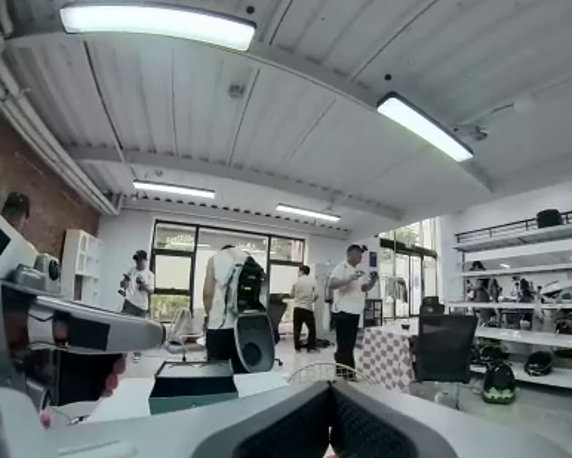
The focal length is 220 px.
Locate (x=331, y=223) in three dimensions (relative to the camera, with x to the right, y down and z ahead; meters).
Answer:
(1.082, -0.163, 5.423)

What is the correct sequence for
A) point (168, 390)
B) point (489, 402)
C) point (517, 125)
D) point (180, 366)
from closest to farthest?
point (168, 390) < point (180, 366) < point (489, 402) < point (517, 125)

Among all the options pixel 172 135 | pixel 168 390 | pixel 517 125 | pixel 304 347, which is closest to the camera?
pixel 168 390

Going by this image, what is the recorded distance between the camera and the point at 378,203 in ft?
13.507

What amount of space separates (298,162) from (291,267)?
2998 millimetres

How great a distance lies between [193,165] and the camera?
3.243 metres

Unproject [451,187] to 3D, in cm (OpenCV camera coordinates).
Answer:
(258.5, -79.0, 304.2)

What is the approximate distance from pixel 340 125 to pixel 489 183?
2.401 metres

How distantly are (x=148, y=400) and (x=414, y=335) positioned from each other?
1976 millimetres

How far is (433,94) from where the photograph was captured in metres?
1.687

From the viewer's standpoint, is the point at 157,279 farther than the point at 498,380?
Yes

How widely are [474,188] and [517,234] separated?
129.5 centimetres

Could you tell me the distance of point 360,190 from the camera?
3728 mm

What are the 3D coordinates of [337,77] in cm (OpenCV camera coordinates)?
(36.5, -127.3, 173.4)

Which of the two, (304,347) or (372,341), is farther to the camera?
(304,347)

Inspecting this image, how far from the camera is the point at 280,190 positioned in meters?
3.594

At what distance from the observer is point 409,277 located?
17.774 ft

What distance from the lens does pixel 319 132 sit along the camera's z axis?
2.556m

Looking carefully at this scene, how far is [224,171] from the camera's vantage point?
11.059 feet

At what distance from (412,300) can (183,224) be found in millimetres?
6110

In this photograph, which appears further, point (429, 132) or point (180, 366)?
point (429, 132)

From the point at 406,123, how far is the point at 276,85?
1.194 metres

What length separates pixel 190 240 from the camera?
5.029 metres
